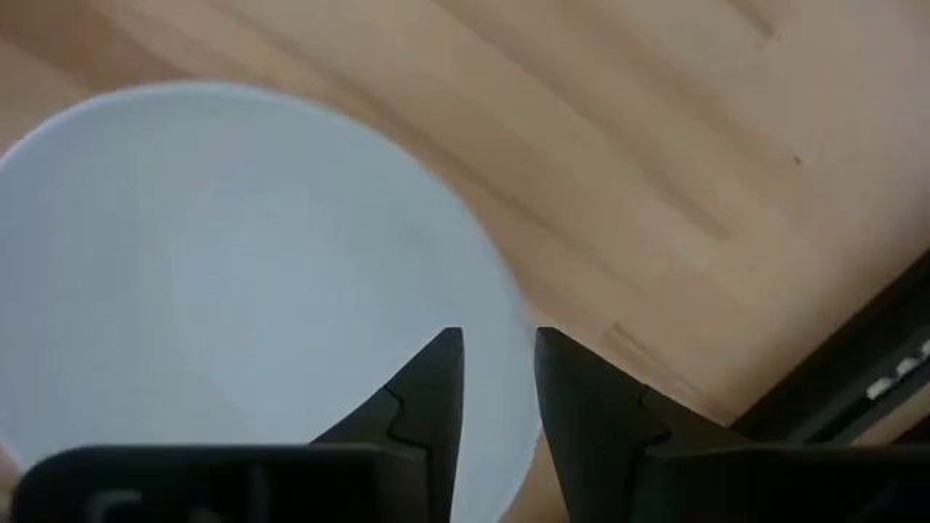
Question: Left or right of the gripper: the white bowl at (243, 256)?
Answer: left

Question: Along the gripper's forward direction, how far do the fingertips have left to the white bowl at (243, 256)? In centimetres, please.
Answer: 5.7 centimetres along the approach axis.

